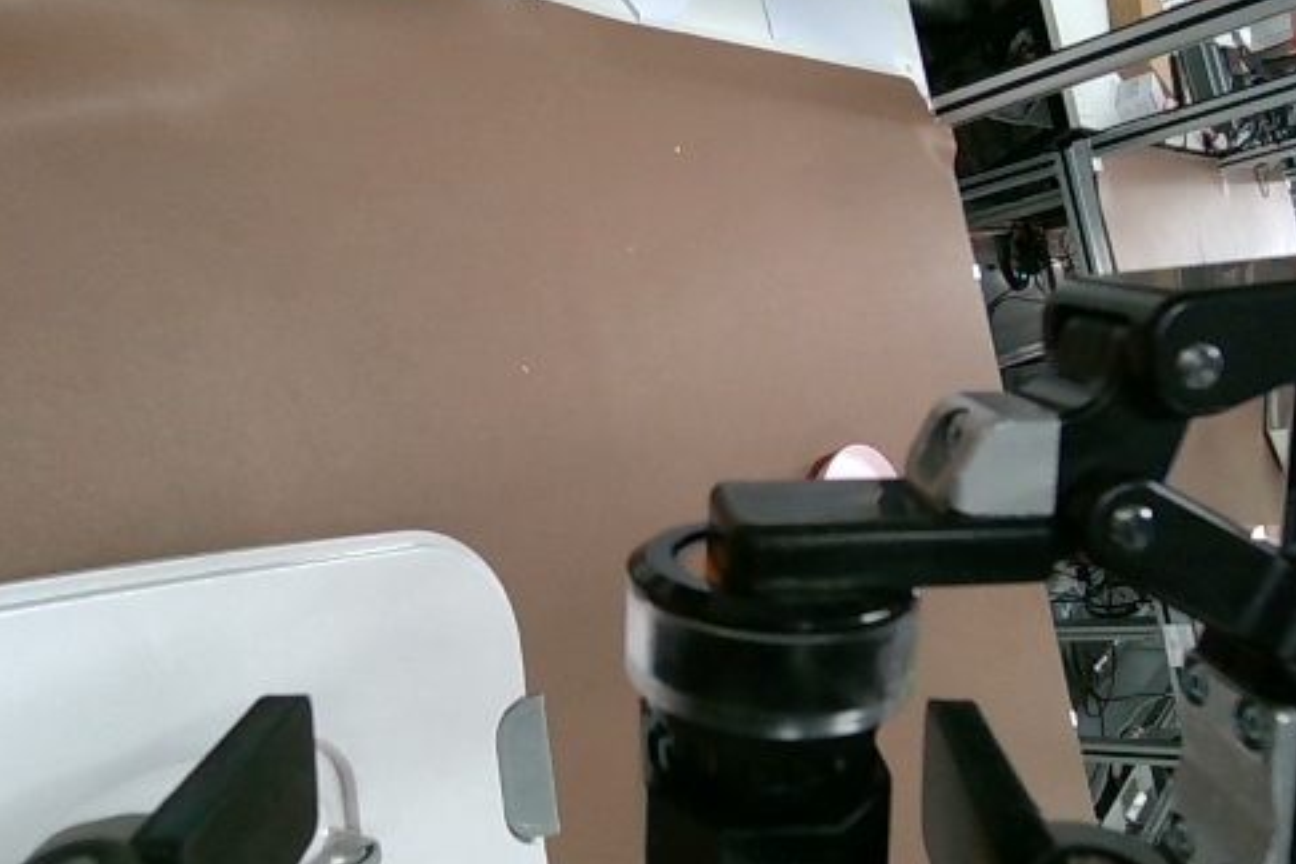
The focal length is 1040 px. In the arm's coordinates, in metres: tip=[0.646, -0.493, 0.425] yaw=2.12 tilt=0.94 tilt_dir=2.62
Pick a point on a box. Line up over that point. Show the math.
Box: at (172, 689)
Spot straight below the gripper: (12, 733)
Gap right in the picture ≈ 0.049 m
Gap up in the picture ≈ 0.013 m
Picture right, in the arm's axes = (cos(yaw), sin(yaw)) = (cos(2.12), sin(2.12)) = (-0.522, 0.853)
Picture up, in the arm's axes = (-sin(yaw), cos(yaw)) = (-0.853, -0.522)
Move = gap right × picture right + gap up × picture up = 0.049 × (-0.522, 0.853) + 0.013 × (-0.853, -0.522) = (-0.037, 0.035) m
Goal = tip + move = (0.646, -0.493) + (-0.037, 0.035) = (0.609, -0.458) m
Length of the move = √((-0.037)² + 0.035²) = 0.051 m
Lined up already (within 0.02 m)? 0.051 ≥ 0.02, so no
